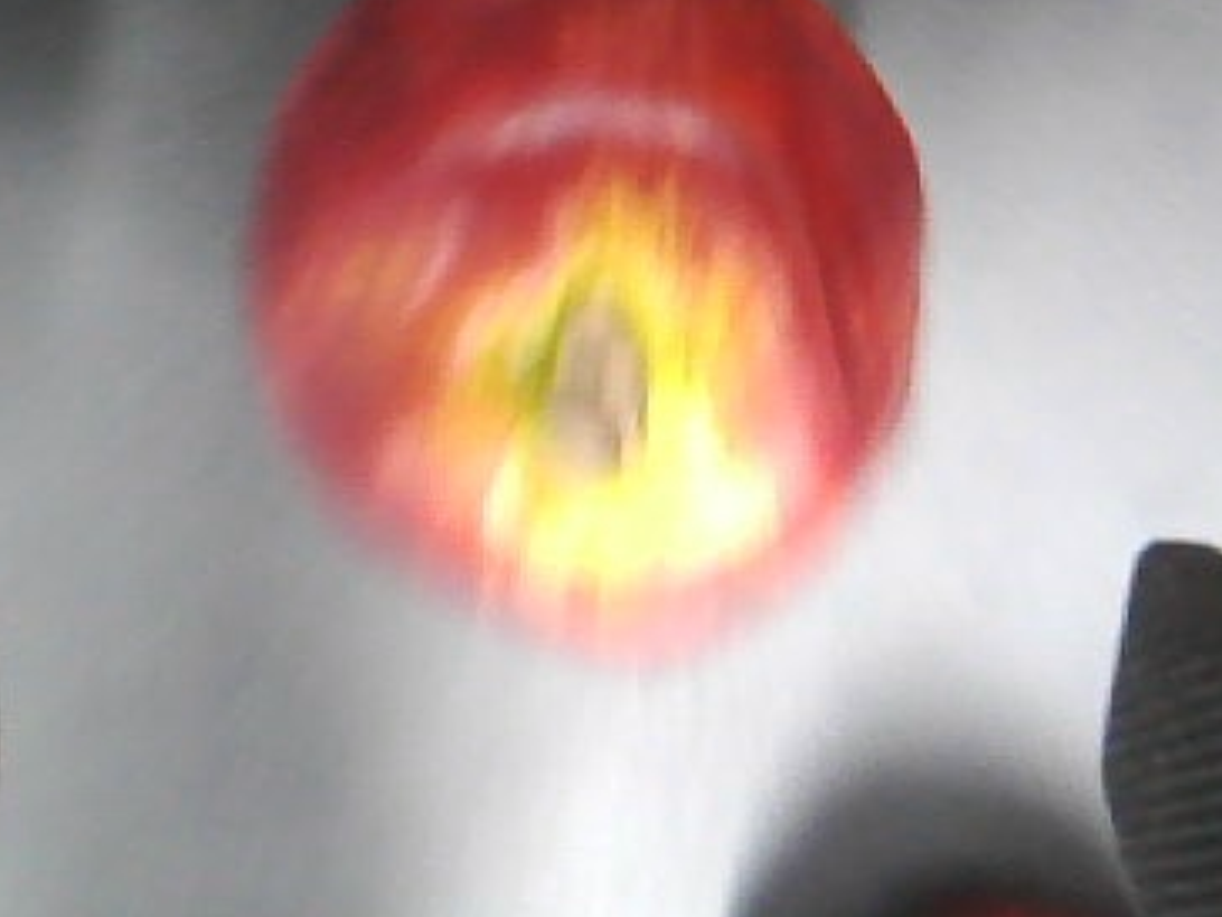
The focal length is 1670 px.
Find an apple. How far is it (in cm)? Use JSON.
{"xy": [592, 220], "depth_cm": 14.1}
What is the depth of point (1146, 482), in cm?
21.4
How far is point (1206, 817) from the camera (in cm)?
10.3
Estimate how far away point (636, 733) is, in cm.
22.2
